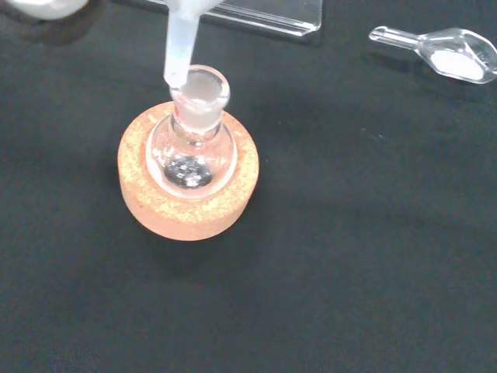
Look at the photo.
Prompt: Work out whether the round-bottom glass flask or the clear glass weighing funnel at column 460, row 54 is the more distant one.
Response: the clear glass weighing funnel

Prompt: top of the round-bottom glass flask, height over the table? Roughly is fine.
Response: about 8 centimeters

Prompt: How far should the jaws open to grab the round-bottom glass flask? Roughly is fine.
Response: about 4 centimeters

